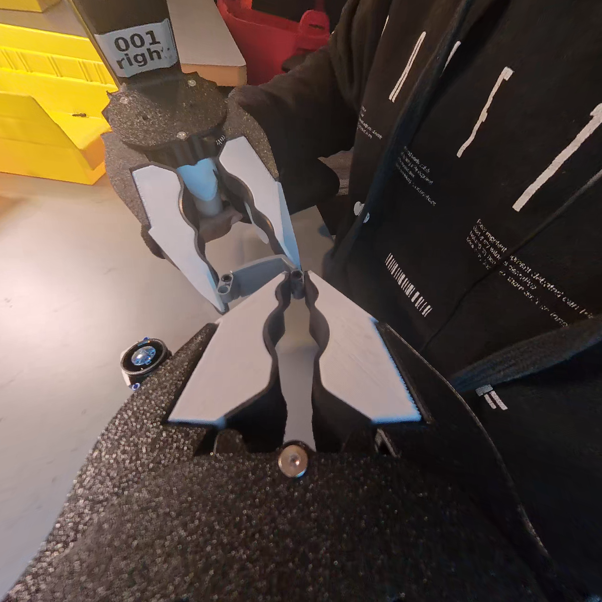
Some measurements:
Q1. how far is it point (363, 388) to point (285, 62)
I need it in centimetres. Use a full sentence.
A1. The 3D distance between point (363, 388) and point (285, 62) comes to 95.9 cm.

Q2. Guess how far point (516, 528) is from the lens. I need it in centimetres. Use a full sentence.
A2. Point (516, 528) lies at roughly 4.6 cm from the camera.

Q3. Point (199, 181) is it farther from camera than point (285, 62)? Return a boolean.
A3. False

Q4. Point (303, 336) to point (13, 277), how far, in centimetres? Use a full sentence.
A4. Point (303, 336) and point (13, 277) are 29.0 cm apart.

